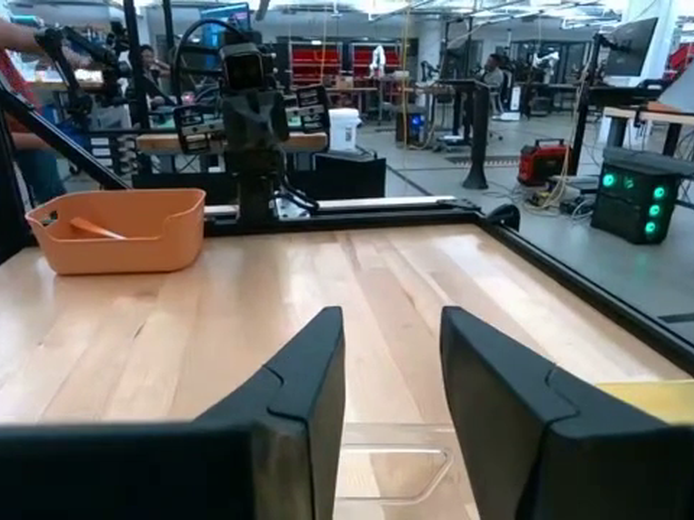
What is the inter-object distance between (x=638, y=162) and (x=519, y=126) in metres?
2.442

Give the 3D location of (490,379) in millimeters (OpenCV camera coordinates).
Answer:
(23, 19, 75)

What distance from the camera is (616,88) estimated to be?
366.0cm

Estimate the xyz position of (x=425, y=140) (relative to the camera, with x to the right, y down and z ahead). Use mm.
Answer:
(972, -1467, 5776)

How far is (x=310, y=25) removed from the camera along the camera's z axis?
5.132m

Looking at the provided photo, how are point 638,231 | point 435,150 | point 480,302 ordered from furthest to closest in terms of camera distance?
point 435,150 > point 638,231 > point 480,302

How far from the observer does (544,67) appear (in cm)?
517.1

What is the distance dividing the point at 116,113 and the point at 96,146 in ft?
0.722

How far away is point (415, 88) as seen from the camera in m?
5.326

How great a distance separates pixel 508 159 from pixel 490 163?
201mm

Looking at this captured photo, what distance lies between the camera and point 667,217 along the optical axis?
328.4 centimetres

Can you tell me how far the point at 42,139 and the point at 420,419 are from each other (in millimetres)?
669

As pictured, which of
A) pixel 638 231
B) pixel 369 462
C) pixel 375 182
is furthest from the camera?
pixel 638 231

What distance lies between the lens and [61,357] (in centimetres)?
41.8

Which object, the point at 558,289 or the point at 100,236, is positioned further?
the point at 100,236

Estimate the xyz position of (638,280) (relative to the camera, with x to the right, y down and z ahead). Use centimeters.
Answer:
(172.5, 12.5, 275.5)

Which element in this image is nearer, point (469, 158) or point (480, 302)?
point (480, 302)

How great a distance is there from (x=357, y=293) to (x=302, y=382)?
1.555 feet

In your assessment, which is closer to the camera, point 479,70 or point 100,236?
point 100,236

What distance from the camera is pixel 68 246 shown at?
1.897 ft

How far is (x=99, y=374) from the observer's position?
392 mm

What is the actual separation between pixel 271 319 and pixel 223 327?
4.9cm

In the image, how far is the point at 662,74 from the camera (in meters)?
3.616
